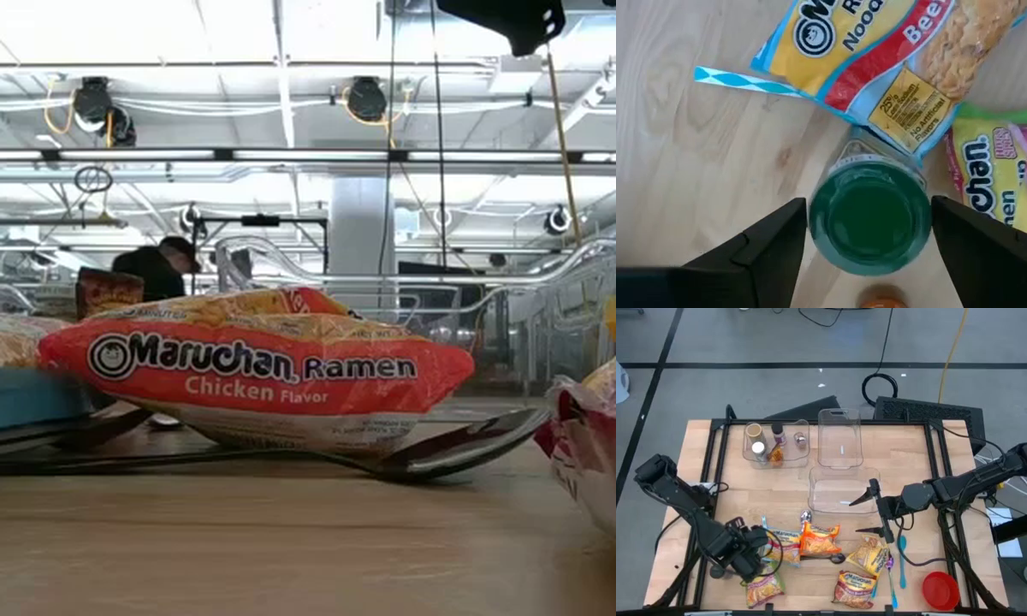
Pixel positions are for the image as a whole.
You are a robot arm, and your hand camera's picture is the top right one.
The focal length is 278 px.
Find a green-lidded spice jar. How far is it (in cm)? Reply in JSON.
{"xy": [870, 217], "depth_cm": 8.8}
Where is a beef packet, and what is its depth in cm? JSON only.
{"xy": [908, 51], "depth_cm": 14.1}
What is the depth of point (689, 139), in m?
0.204
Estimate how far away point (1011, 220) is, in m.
0.146
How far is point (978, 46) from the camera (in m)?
0.134
